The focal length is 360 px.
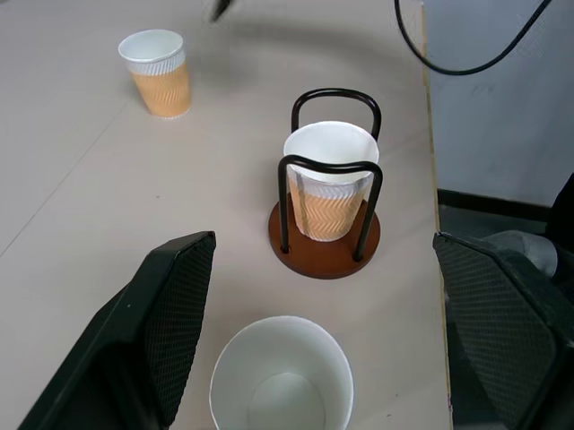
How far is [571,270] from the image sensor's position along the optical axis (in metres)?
0.410

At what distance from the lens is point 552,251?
1.472ft

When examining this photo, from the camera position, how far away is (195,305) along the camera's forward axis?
85 mm

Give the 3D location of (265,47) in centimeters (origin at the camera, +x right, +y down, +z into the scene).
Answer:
(-3.2, -25.9, 53.9)

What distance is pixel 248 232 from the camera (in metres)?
0.342

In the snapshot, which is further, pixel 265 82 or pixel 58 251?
pixel 265 82

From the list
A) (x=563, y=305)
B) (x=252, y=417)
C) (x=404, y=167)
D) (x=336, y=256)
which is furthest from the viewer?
(x=404, y=167)

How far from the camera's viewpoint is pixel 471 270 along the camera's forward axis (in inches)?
3.31

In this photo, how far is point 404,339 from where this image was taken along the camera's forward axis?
27.9 cm

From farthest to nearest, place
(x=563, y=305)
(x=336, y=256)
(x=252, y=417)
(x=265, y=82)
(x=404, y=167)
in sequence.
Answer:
(x=265, y=82) > (x=404, y=167) > (x=336, y=256) > (x=252, y=417) > (x=563, y=305)

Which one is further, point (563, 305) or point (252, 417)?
point (252, 417)

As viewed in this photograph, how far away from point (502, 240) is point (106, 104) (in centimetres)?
57.3

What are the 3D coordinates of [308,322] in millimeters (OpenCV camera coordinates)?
(12, 60, 199)

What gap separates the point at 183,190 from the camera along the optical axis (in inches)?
14.83

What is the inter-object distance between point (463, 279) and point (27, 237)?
39.5 cm

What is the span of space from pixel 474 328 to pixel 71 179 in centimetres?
42.6

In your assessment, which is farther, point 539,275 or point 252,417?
point 252,417

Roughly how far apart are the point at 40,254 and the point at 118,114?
8.43 inches

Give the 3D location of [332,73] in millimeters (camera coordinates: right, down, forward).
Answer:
(64, -201, 497)

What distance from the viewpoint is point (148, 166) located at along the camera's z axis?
15.77 inches

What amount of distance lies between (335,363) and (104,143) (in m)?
0.377

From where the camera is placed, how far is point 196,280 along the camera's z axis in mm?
87

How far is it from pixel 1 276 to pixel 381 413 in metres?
0.346
